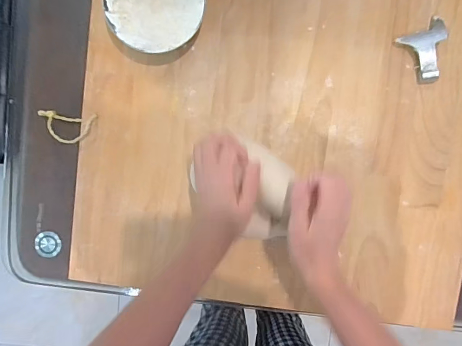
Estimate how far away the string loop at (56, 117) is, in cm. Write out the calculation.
Opposite edges: (37, 112), (96, 118)
Actual size ~ 9.3 cm
Size in pixels = sqrt((96 - 37)**2 + (118 - 112)**2) = 59 px
Focal length ~ 370 px
Depth = focal length * actual size / size in pixels = 370 * 9.3 / 59 = 58.3 cm
